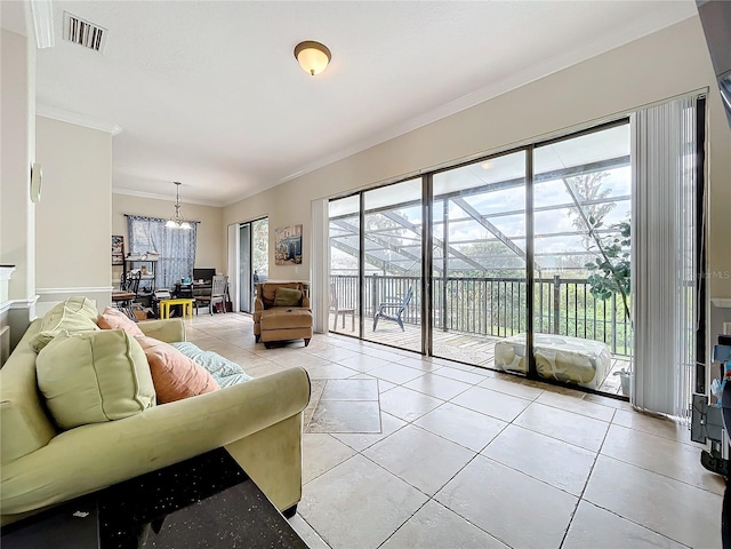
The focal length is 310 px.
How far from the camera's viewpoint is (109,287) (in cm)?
393

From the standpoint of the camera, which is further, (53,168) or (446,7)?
(53,168)

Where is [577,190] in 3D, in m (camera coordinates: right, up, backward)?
(1.94, 0.77, -2.88)

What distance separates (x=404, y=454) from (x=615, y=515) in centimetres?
98

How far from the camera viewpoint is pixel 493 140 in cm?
309

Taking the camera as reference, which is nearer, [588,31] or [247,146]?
[588,31]

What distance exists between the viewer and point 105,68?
2807 millimetres

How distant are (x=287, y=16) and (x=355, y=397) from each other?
291 centimetres

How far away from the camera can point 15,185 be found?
209 centimetres

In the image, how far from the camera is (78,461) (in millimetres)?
818

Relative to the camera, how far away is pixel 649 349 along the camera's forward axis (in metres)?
2.30

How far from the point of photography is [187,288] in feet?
24.4

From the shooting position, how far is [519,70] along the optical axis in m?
2.83

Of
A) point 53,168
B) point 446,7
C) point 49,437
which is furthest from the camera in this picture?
point 53,168

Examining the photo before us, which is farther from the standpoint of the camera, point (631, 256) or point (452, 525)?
point (631, 256)

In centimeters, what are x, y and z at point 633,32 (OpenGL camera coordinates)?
(196, 177, -230)

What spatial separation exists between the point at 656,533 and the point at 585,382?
166 centimetres

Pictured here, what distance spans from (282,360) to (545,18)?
3861mm

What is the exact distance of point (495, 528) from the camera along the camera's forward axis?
1.33 meters

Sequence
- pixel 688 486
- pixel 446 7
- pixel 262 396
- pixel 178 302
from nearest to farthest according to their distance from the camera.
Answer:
1. pixel 262 396
2. pixel 688 486
3. pixel 446 7
4. pixel 178 302

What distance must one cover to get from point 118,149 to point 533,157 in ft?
18.3

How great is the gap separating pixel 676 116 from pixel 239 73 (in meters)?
3.43

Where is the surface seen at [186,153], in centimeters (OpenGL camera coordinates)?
(-277, 187, -488)
